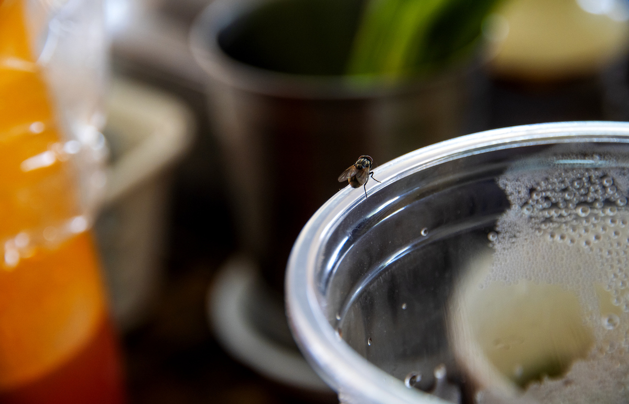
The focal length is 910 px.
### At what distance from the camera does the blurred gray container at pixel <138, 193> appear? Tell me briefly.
That's 320 millimetres.

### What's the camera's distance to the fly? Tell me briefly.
Estimated at 161 millimetres.

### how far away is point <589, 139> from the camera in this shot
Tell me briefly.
The camera is 164 millimetres from point <589, 139>.

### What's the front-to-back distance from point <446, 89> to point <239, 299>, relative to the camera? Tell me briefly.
79 millimetres.

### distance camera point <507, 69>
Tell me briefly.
The depth is 392 millimetres.

